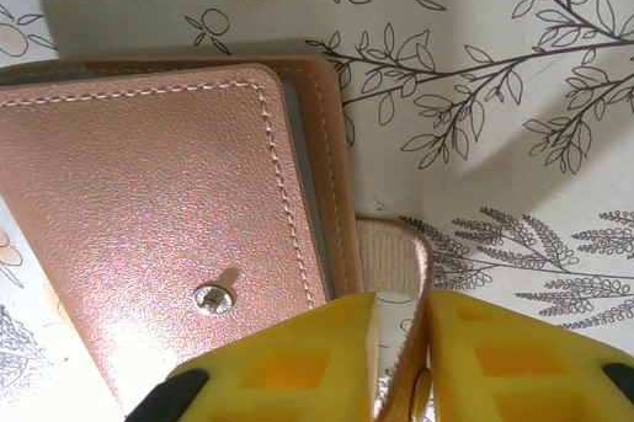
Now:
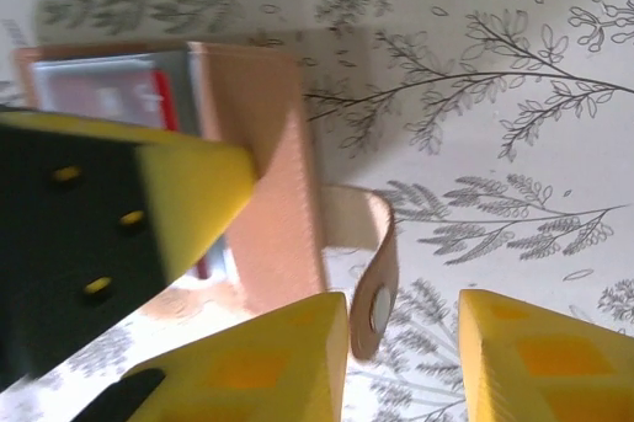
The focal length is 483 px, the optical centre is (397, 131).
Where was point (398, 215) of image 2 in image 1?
[489, 259]
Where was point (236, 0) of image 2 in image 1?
out of view
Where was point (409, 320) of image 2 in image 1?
hidden
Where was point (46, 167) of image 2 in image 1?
moved
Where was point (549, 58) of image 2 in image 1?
out of view
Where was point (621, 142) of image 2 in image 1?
out of view
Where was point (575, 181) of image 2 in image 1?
out of view
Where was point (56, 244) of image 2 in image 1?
out of view
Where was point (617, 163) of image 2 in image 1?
out of view
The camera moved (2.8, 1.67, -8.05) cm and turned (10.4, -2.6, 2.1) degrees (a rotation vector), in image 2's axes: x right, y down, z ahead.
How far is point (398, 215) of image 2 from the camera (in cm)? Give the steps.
Match in image 1: (489, 259)
Lens distortion: small
With the camera's turn undone = (489, 259) rotated by (-10.4, 2.6, -2.1) degrees = (526, 356)
Parallax in y = 356 - 215 = 141 px
Pixels from centre = 356 - 131 = 225 px
Depth = (focal length · move down - pixels from centre · move ahead) / parallax = (483 · 1.67 - 225 · (-8.05)) / 141 = (806.61 - (-1811.25)) / 141 = 2617.86 / 141 = 18.6 cm
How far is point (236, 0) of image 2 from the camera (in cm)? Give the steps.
Match in image 1: out of view, so can't triangulate
Depth ≈ 17.5 cm
